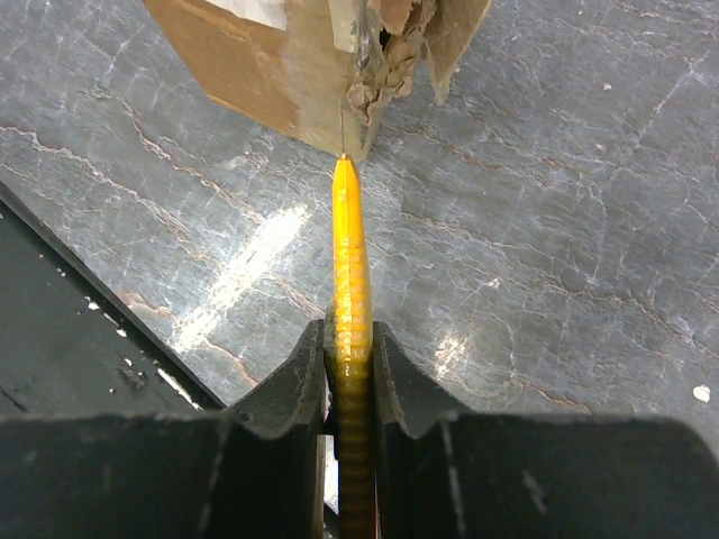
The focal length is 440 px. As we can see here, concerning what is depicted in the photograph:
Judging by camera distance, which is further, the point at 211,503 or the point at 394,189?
the point at 394,189

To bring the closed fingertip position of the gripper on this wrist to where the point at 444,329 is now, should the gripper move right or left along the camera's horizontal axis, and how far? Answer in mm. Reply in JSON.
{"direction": "right", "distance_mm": 40}

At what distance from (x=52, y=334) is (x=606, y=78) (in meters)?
0.28

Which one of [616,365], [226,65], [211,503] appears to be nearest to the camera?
[211,503]

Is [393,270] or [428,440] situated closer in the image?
[428,440]

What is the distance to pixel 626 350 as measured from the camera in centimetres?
18.6

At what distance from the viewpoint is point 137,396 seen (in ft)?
0.67

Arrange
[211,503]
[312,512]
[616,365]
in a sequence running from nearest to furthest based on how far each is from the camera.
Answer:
[211,503], [312,512], [616,365]

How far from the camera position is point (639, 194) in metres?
0.18

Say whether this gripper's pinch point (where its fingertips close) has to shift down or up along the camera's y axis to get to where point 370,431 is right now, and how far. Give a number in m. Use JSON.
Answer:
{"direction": "down", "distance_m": 0.018}

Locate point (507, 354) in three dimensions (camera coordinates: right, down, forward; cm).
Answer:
(6.5, 3.6, 19.1)

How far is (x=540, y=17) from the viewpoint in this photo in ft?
0.62

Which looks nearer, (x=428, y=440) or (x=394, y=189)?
(x=428, y=440)

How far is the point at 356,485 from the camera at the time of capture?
0.333 ft

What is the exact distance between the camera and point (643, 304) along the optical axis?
18.6 cm

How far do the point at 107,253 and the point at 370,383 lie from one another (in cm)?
15.9

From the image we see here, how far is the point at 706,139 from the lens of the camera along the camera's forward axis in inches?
7.20

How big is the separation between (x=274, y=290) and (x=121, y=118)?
4.29 inches

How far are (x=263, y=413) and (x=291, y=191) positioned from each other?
137 mm

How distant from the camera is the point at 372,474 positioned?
0.338 feet

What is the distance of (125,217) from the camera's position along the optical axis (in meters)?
0.20

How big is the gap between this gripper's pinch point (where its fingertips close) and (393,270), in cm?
5.3

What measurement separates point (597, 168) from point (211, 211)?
0.17 metres

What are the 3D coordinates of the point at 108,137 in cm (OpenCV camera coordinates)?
(-11.7, -6.3, 20.5)

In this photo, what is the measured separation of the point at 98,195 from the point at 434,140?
0.16 meters

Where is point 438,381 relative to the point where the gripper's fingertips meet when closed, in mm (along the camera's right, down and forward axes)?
(38, 28, 44)

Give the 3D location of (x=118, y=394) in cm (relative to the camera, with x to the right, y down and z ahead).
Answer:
(-11.2, 5.8, 20.4)
